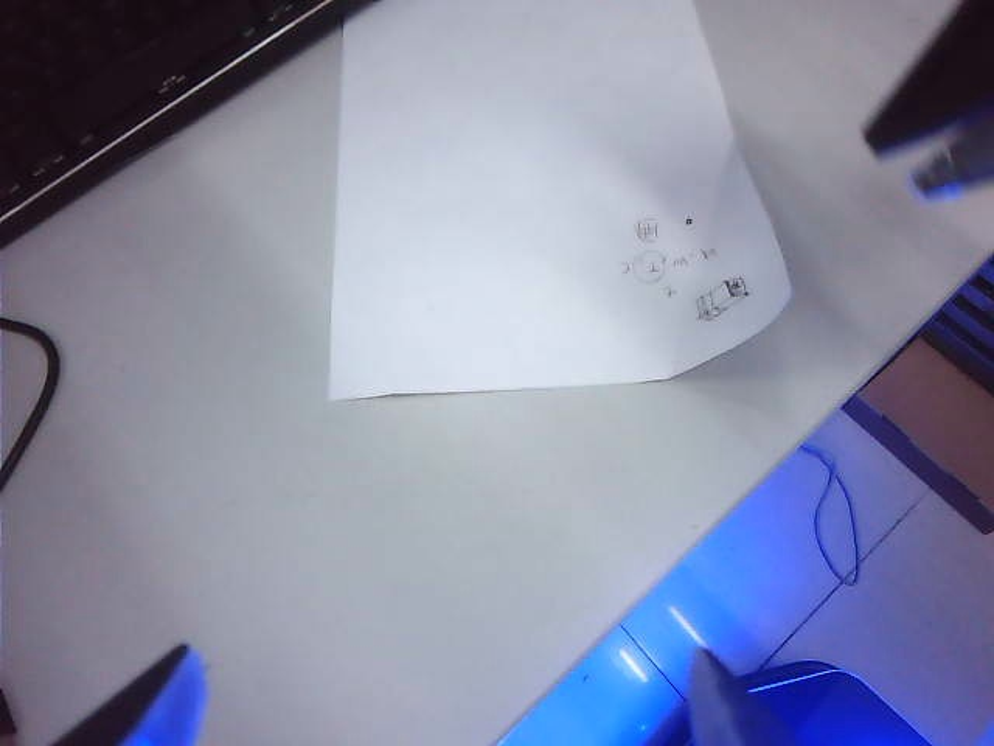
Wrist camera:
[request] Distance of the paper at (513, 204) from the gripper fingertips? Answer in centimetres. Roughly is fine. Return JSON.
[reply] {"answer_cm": 28}
